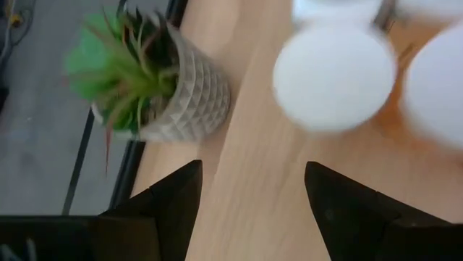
Would a person carrying the white cap seen at (x=335, y=68) over to the grey faceted plant pot seen at (x=193, y=116) have to move it toward the right or the left side of the photo?
left
Looking at the white cap seen at (x=335, y=68), would the grey faceted plant pot seen at (x=193, y=116) have to come closer to the camera or go farther from it to end up there?
closer
